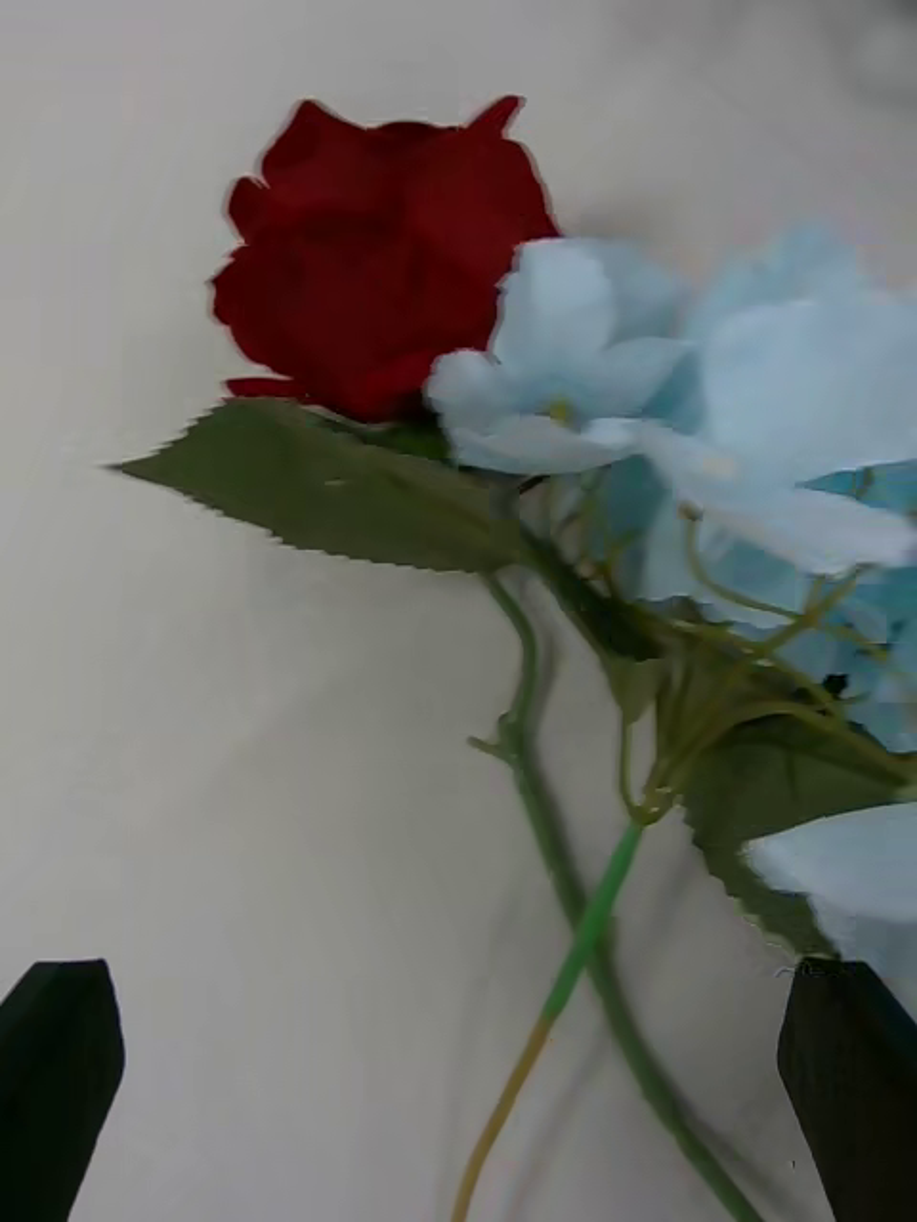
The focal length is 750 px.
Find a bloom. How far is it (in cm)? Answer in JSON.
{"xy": [352, 270], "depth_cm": 15.0}
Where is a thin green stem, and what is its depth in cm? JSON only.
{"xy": [514, 745], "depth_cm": 20.0}
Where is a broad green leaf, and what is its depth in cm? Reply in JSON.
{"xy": [774, 774], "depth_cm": 19.0}
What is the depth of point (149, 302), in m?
0.232
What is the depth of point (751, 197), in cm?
20.3
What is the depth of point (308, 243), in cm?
15.1
